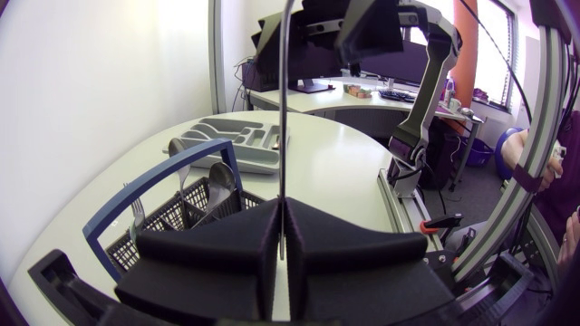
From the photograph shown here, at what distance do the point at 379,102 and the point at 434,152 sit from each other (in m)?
0.728

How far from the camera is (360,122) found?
2301mm

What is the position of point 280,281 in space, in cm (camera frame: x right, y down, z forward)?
(-0.2, 21.3, 27.9)

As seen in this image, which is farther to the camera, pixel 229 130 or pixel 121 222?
pixel 229 130

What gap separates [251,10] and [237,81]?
916mm

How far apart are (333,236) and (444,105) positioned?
80.89 inches

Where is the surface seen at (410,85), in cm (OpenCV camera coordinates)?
(151.9, -73.7, 200.8)

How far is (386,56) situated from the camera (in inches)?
59.40

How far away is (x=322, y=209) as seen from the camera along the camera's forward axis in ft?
1.409

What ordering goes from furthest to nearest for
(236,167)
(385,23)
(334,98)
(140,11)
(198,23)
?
(334,98) > (198,23) > (140,11) > (236,167) > (385,23)

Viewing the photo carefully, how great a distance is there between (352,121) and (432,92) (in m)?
2.020

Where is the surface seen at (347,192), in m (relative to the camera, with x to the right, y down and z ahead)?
(0.162, 0.109, 0.478)

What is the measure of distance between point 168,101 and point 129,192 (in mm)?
916

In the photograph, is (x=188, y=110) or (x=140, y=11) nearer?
(x=140, y=11)

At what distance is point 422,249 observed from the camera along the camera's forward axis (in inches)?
1.51

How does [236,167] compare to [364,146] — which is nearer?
[236,167]

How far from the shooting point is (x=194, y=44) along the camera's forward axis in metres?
1.042

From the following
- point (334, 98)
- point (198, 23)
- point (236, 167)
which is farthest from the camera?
point (334, 98)

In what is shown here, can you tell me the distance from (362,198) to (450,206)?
5.115 feet

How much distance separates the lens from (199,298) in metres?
0.031

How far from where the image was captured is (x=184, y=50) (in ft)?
3.141

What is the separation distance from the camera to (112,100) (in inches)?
21.93

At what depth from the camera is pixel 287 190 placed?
0.487 meters
